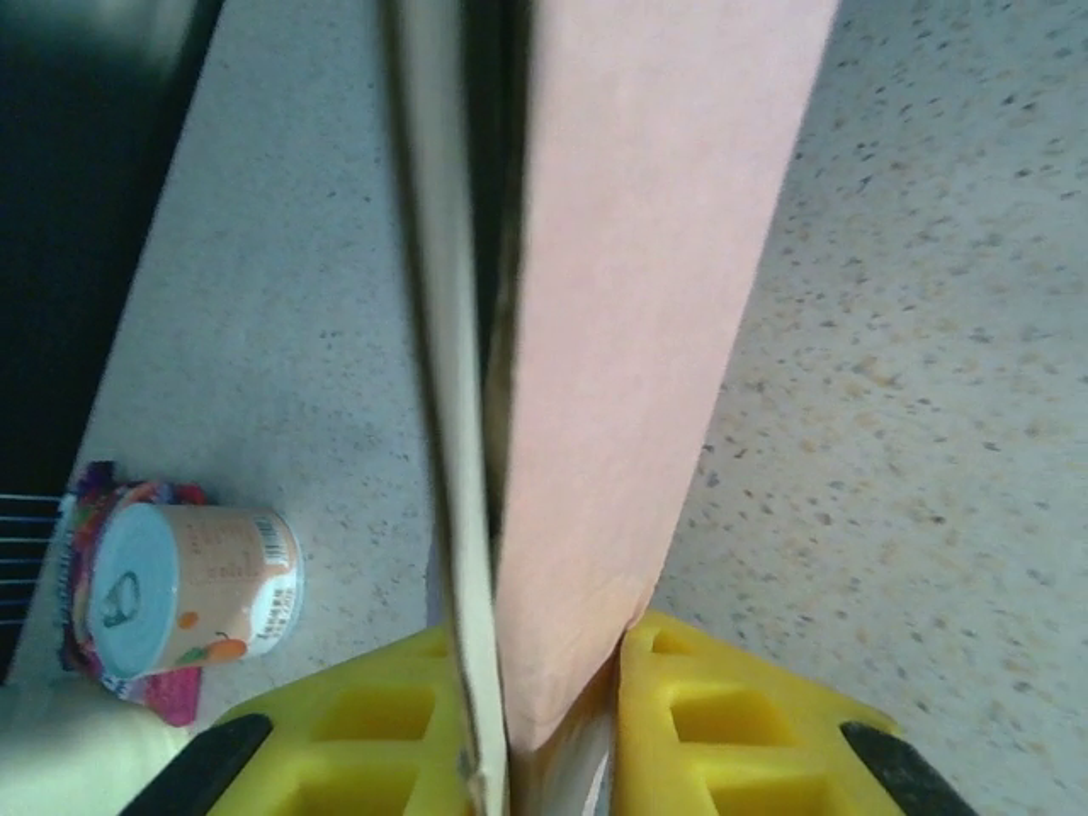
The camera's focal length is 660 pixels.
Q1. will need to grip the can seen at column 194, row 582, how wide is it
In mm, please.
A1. Roughly 69 millimeters

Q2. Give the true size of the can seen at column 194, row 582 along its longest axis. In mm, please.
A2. Roughly 97 millimeters

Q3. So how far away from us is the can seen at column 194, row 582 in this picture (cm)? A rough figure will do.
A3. Roughly 27 centimeters

